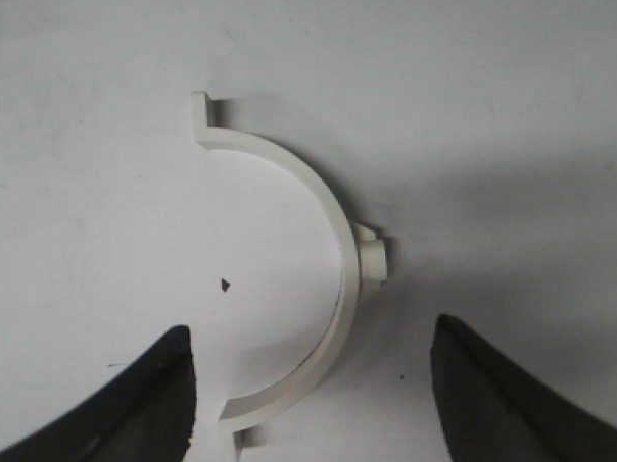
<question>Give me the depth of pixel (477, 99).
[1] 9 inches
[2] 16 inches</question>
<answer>1</answer>
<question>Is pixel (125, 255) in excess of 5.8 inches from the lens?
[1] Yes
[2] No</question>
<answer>1</answer>
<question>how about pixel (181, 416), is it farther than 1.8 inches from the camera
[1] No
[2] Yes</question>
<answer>2</answer>
